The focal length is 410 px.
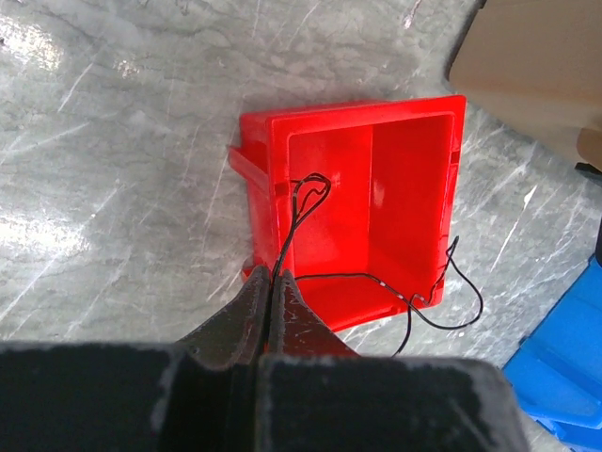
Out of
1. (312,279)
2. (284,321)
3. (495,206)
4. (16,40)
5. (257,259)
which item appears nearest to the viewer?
(284,321)

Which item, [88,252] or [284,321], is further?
[88,252]

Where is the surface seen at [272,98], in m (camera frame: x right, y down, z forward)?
(-0.019, -0.082, 0.260)

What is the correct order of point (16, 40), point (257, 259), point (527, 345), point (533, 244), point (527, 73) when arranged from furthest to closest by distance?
1. point (527, 345)
2. point (533, 244)
3. point (257, 259)
4. point (527, 73)
5. point (16, 40)

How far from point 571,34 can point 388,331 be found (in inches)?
10.86

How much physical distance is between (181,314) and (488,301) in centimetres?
33.5

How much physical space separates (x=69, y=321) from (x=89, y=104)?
0.137 meters

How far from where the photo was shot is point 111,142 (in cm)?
22.8

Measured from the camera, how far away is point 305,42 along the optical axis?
256 millimetres

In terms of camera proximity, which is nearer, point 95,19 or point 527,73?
point 95,19

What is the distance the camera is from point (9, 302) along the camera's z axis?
0.772 ft

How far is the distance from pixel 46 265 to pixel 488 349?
1.538 ft

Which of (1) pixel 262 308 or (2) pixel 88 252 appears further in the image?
(2) pixel 88 252

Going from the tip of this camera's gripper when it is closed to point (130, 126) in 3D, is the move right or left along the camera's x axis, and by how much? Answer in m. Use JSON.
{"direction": "left", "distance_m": 0.089}

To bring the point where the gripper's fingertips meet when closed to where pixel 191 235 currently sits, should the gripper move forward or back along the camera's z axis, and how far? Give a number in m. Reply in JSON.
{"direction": "forward", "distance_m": 0.122}

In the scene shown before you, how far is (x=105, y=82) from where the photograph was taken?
8.53 inches

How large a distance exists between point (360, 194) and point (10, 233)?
231 millimetres

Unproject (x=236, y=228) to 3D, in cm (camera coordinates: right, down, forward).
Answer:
(-4.5, 0.2, 28.3)

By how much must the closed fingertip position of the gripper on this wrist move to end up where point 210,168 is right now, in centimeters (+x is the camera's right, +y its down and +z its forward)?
(-4.9, -5.5, 11.0)

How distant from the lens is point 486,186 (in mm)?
381

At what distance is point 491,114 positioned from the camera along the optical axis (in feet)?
1.094

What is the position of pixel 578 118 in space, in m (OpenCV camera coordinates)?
(0.161, -0.062, 0.237)

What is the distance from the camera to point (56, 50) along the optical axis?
0.202 metres

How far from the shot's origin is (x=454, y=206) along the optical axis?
37.0cm

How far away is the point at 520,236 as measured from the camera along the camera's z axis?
0.432m

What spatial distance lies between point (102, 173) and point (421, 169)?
0.639 ft

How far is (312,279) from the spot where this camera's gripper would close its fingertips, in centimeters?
17.9
